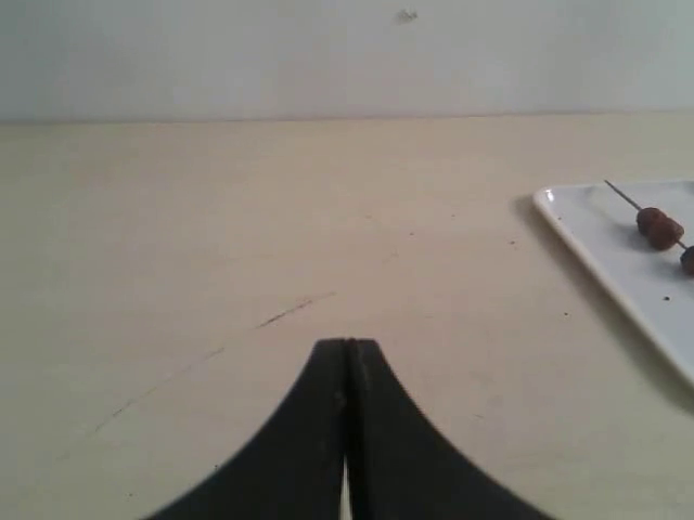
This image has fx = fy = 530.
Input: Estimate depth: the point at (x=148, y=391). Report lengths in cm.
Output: The point at (x=148, y=391) sits about 32.5 cm away.
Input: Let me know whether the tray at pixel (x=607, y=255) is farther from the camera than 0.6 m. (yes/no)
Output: No.
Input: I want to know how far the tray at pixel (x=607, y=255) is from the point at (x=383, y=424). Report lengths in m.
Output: Close to 0.418 m.
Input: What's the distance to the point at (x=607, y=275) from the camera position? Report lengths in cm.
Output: It's roughly 41.3 cm from the lens.
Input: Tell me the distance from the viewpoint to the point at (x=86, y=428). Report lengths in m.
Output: The depth is 0.304 m.
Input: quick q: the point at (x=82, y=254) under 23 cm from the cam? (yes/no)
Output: No.
